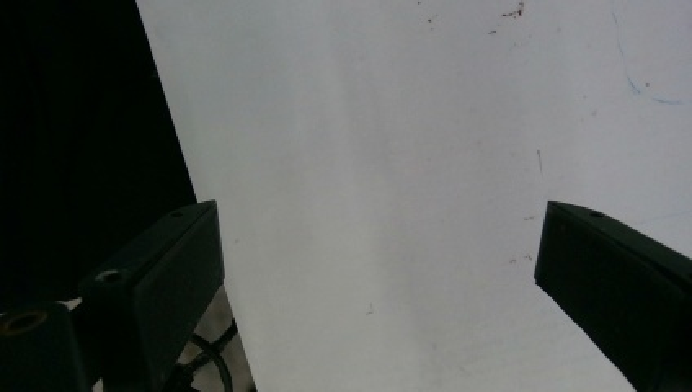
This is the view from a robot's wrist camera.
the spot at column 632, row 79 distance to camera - 8.8 inches
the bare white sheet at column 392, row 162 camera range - 9.5 inches
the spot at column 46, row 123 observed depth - 13.1 inches
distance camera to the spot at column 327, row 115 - 9.5 inches
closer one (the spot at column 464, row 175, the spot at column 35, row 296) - the spot at column 464, row 175
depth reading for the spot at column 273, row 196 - 9.8 inches
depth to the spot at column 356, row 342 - 10.2 inches
